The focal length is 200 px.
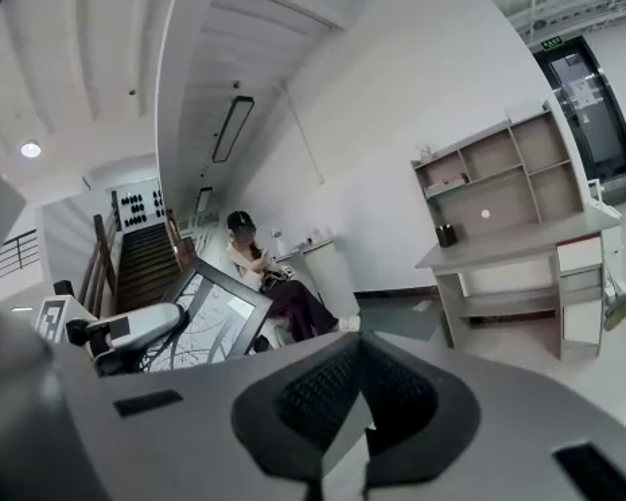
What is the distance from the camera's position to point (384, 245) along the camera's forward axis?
5.440 ft

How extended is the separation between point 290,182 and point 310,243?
2.813 ft

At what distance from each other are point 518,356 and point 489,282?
20.49 inches

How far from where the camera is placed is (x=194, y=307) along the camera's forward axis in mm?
209

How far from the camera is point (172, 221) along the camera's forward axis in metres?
3.784

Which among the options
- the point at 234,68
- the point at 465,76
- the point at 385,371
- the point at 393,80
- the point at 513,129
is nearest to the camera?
the point at 385,371

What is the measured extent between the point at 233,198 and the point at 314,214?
2699mm

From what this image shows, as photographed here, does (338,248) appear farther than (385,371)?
Yes

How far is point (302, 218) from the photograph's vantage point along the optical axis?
246.1 centimetres

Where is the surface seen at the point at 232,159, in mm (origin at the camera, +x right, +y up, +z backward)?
(-1460, 1546, -3362)

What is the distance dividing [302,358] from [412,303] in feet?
5.458

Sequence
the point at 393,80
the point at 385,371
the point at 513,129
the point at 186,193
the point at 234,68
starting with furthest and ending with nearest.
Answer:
the point at 186,193 → the point at 234,68 → the point at 393,80 → the point at 513,129 → the point at 385,371

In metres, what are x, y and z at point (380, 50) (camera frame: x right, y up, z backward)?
(0.425, 1.505, -1.061)

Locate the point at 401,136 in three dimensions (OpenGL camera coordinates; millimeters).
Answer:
(604, 811, -1212)

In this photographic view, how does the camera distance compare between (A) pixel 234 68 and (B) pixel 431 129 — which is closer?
(B) pixel 431 129

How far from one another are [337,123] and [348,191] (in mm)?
636

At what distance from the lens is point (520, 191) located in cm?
74.1

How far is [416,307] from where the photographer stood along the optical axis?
4.627ft

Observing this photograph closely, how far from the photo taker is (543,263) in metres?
0.730

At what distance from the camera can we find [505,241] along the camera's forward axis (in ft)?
2.366

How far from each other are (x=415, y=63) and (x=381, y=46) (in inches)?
13.75

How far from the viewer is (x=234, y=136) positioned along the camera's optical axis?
2.191 m

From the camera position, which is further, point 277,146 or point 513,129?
point 277,146
